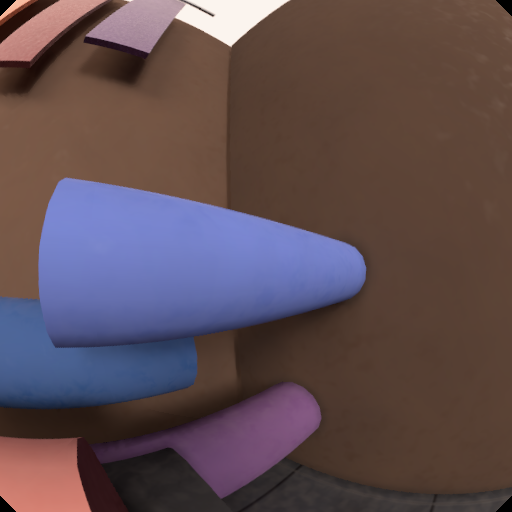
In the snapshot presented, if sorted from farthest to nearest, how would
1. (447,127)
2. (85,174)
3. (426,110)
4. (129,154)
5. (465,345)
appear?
(129,154) > (85,174) > (426,110) > (447,127) > (465,345)

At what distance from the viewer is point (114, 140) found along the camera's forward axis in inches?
26.04

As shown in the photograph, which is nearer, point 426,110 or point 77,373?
point 77,373

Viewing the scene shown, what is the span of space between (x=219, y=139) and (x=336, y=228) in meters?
0.89

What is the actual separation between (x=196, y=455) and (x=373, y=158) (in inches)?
36.51

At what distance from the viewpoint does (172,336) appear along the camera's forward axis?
0.20 meters

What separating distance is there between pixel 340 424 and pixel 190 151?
133.3 centimetres

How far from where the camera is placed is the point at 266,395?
60.2cm

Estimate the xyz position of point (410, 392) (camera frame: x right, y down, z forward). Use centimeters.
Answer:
(43.3, 38.3, 39.1)

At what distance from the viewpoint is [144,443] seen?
0.31 m

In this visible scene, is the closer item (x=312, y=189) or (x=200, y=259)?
(x=200, y=259)

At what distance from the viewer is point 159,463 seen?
23.3 centimetres

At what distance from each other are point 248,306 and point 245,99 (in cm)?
125.5

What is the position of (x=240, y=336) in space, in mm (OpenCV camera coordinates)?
(-70, 364, 907)

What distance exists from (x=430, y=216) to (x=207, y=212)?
54.4cm

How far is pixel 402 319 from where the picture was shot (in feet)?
1.49

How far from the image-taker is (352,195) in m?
0.58

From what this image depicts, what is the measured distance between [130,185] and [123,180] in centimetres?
3.8

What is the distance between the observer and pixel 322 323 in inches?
24.84

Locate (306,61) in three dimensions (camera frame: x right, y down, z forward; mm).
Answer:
(247, -951, 701)

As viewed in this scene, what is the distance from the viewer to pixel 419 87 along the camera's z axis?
0.38 meters

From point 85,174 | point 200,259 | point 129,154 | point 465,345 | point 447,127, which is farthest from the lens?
point 129,154

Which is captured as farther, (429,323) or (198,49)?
(198,49)
